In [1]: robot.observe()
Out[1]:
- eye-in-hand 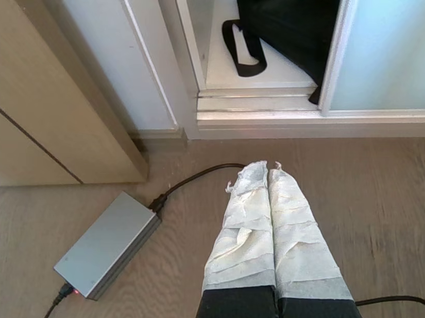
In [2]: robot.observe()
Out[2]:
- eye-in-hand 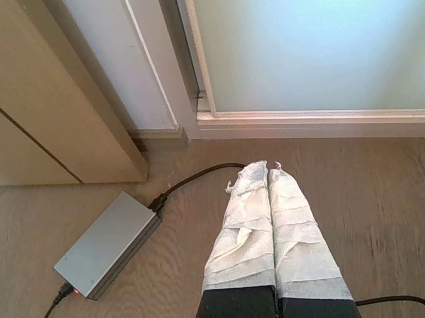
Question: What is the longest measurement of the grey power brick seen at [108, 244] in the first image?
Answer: 0.221 metres

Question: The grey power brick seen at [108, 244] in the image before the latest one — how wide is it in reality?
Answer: 0.115 metres

